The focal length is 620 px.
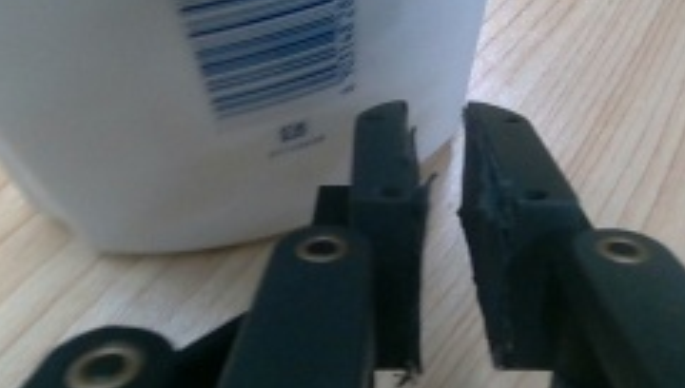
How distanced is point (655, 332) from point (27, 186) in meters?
0.119

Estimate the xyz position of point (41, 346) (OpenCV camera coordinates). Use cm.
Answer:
(-6.1, 3.1, 13.4)

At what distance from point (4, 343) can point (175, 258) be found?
3.7 cm

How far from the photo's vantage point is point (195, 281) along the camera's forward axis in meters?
0.139

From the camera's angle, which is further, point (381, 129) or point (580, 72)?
point (580, 72)

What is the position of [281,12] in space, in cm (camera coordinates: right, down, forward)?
(-0.9, -2.7, 9.4)

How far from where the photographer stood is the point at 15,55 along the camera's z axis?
0.298 feet

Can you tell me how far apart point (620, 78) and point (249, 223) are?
10.6 cm

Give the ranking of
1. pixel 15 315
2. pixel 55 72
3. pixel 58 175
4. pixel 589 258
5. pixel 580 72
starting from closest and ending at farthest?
pixel 589 258 < pixel 55 72 < pixel 58 175 < pixel 15 315 < pixel 580 72

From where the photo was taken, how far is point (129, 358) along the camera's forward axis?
0.211ft

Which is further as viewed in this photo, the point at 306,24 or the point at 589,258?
the point at 306,24

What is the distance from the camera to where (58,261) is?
0.142 meters

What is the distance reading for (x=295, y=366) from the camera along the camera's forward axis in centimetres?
6.0

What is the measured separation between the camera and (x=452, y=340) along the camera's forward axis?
0.133m

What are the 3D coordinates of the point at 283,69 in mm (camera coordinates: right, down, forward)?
(-9, -21, 103)

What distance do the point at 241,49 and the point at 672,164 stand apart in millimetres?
112

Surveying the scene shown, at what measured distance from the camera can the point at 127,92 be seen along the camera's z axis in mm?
99

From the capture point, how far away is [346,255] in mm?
74

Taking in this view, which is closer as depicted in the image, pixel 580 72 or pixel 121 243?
pixel 121 243

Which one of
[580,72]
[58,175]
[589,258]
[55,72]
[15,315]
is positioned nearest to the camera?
[589,258]

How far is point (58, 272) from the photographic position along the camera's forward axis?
141 mm

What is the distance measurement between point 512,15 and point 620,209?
64 mm

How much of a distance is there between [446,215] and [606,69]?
0.066 meters
